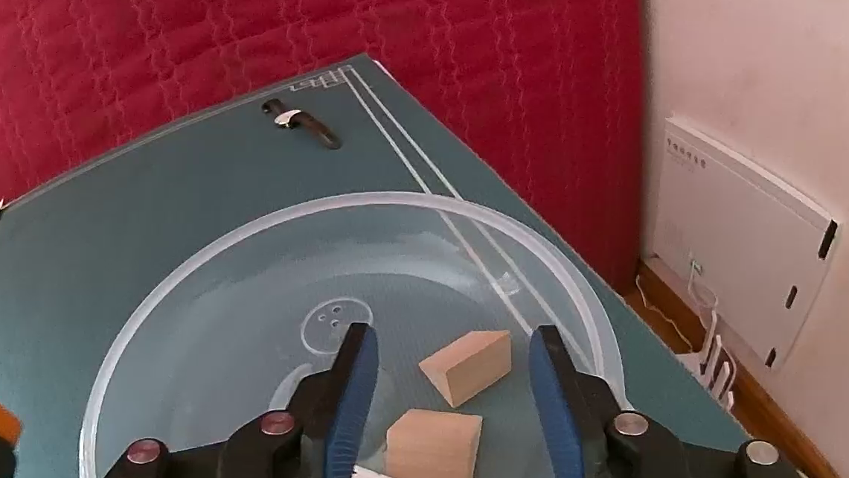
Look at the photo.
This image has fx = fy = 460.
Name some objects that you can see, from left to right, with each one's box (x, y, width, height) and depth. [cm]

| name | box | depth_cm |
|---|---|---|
| wooden block | [420, 331, 92, 77] | 17.2 |
| white electrical panel | [651, 117, 187, 252] | 70.0 |

